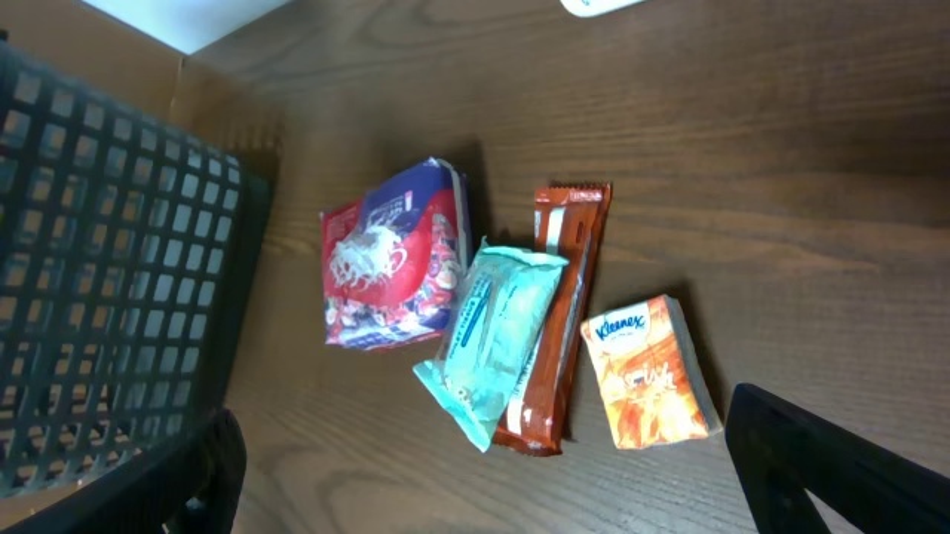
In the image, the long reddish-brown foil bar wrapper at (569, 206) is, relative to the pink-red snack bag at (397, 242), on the right.
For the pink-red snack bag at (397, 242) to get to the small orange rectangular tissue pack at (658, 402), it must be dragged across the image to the right.
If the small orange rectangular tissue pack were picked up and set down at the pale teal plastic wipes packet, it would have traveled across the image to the left.
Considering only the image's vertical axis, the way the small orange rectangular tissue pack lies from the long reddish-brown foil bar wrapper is down.
